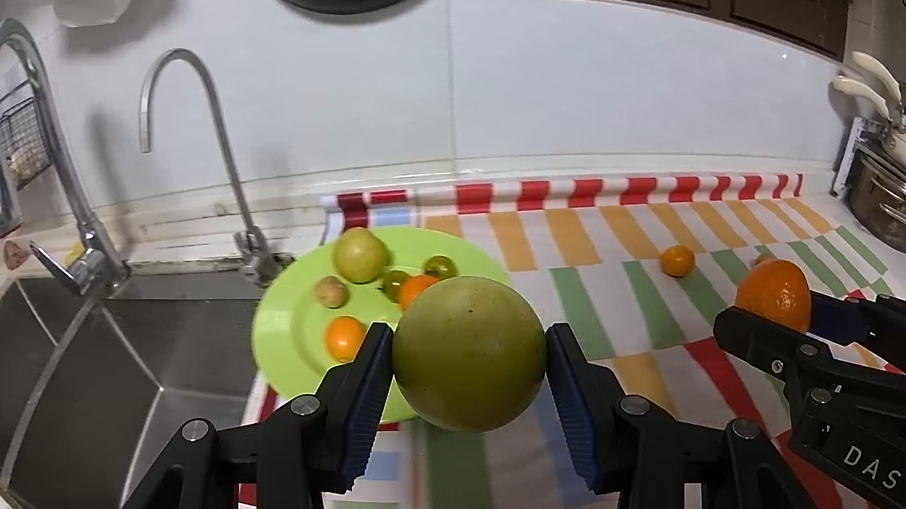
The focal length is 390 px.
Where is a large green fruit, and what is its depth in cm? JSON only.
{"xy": [359, 252], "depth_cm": 32.9}
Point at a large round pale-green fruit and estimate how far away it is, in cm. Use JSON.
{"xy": [468, 343], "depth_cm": 9.9}
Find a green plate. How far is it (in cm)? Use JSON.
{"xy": [289, 323], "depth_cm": 29.5}
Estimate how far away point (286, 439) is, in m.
0.062
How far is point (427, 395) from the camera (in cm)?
9.8
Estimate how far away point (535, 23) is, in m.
0.359
